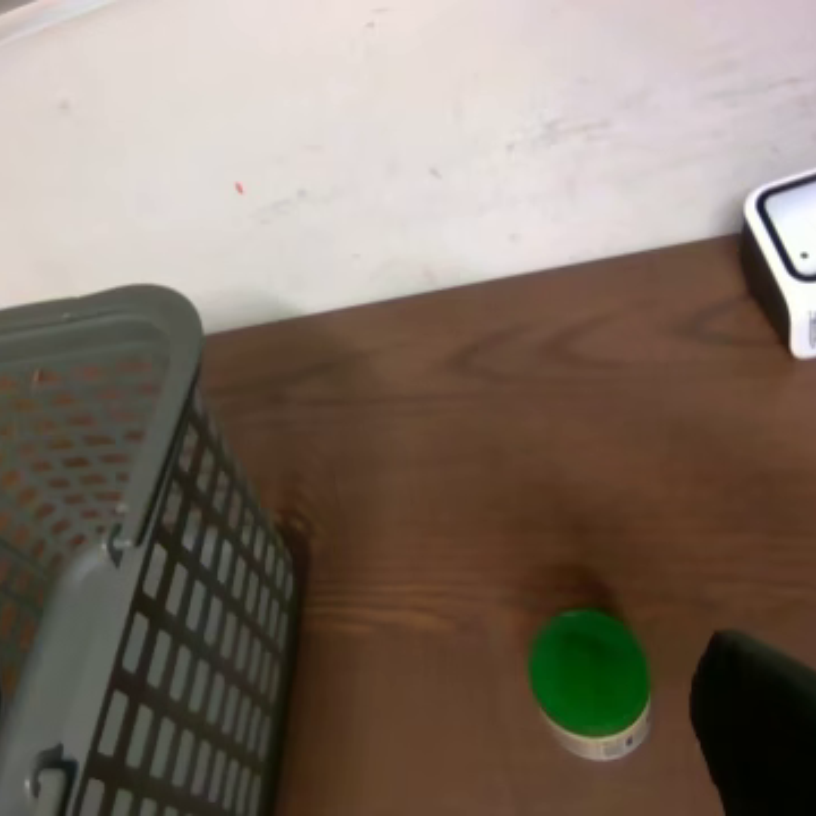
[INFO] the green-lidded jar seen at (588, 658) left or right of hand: right
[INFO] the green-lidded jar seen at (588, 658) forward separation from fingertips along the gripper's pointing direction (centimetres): 24.1
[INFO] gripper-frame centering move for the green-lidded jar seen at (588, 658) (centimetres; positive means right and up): (14.2, -23.8)
